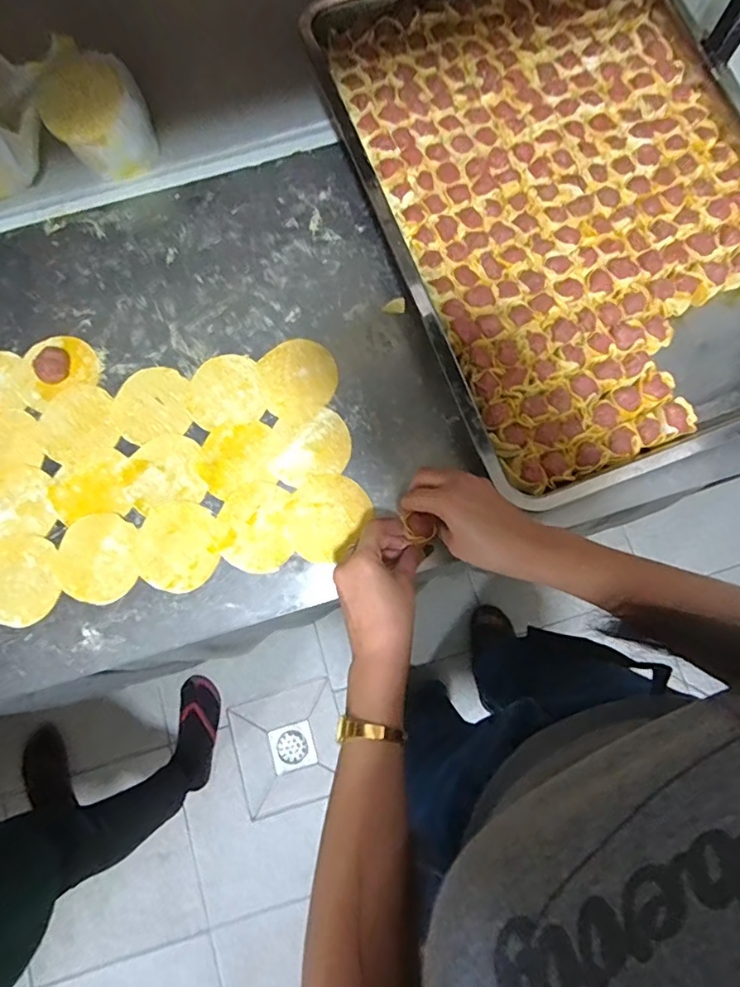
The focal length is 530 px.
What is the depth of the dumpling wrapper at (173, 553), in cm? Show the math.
Edge pixels: (178, 502), (178, 594)
Actual size ≈ 8.9 cm
Size in the image = 594 - 502 = 92 px
Distance from the camera = focal length * actual size / size in the image = 530 * 8.9 / 92 = 51.3 cm
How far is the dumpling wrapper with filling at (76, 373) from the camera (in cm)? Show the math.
Edge pixels: (29, 390), (99, 357)
Actual size ≈ 7.8 cm
Size in the image = sqrt((99 - 29)^2 + (390 - 357)^2) = 77 px
Distance from the camera = focal length * actual size / size in the image = 530 * 7.8 / 77 = 53.7 cm
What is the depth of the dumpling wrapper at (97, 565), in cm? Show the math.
Edge pixels: (97, 514), (97, 605)
Actual size ≈ 8.7 cm
Size in the image = 605 - 514 = 91 px
Distance from the camera = focal length * actual size / size in the image = 530 * 8.7 / 91 = 50.7 cm
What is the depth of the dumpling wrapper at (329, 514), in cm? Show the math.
Edge pixels: (354, 481), (296, 552)
Actual size ≈ 8.8 cm
Size in the image = sqrt((354 - 296)^2 + (552 - 481)^2) = 92 px
Distance from the camera = focal length * actual size / size in the image = 530 * 8.8 / 92 = 50.7 cm
